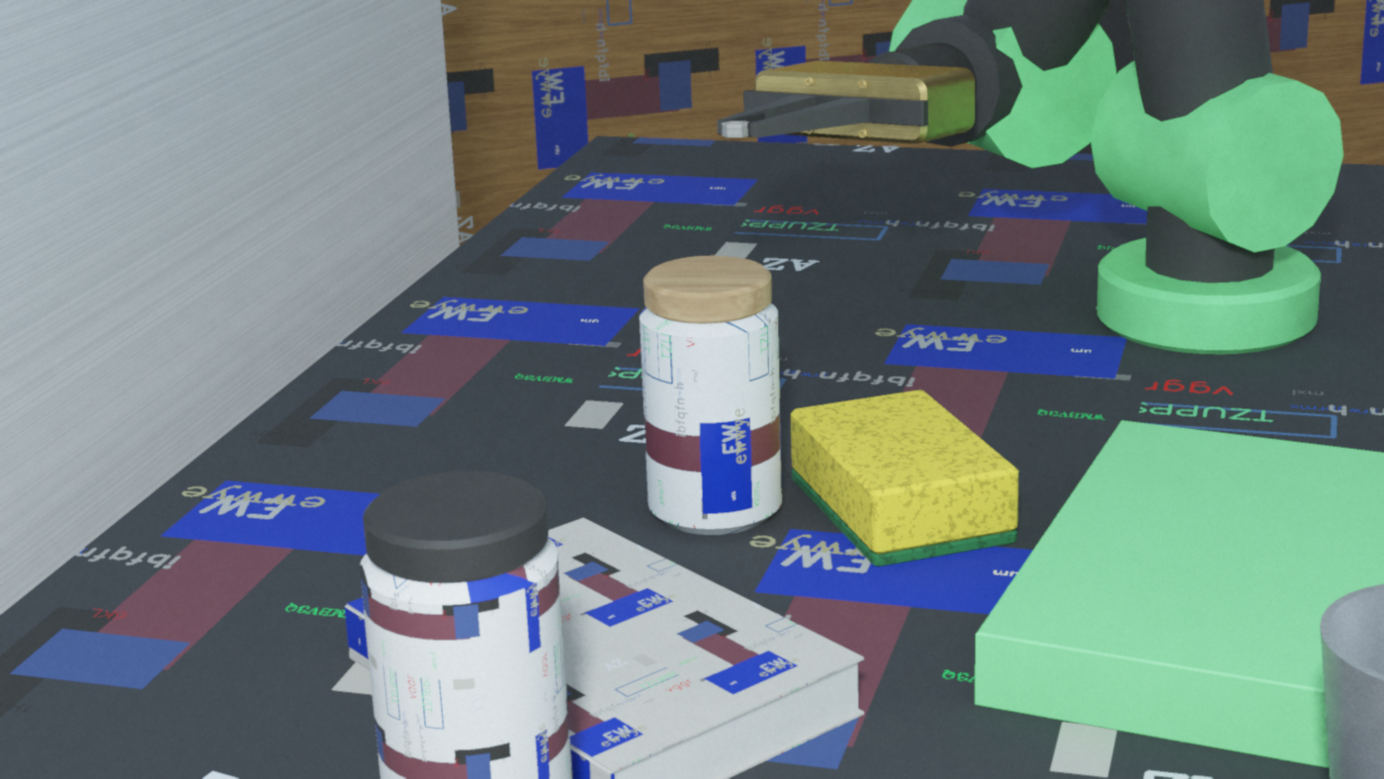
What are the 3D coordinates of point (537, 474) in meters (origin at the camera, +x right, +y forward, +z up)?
(-0.079, 1.114, -0.043)

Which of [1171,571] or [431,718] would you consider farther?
[1171,571]

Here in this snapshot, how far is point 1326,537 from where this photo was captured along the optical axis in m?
0.935

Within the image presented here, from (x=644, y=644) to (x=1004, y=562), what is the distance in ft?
0.660

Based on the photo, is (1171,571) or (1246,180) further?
(1246,180)

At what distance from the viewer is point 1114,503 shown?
97.6 cm

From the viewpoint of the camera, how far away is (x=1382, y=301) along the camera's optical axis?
4.317 feet

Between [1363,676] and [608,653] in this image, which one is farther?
[608,653]

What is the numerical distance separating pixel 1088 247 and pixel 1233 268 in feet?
0.642

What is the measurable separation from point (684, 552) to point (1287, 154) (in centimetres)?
43.9

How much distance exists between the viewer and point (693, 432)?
1014 mm

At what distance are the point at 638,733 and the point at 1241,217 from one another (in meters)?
0.561

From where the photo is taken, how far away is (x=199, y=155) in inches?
55.14

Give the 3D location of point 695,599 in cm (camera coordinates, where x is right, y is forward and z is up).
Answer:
(0.1, 91.8, -8.8)

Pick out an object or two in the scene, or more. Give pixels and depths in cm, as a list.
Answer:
- sponge [904, 477]: 99.9 cm
- jar [465, 630]: 69.3 cm

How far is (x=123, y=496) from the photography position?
1.338m

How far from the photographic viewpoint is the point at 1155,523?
95.5 cm

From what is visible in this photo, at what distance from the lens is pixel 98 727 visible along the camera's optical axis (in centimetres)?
88.7
